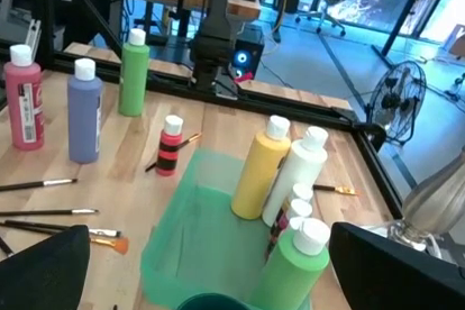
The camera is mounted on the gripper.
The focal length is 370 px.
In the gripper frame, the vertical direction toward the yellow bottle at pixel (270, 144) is down.
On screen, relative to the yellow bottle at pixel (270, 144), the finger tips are lower.
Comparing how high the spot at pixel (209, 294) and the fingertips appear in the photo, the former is lower.
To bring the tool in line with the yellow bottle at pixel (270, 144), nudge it right.
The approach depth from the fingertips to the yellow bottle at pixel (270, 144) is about 0.36 meters.
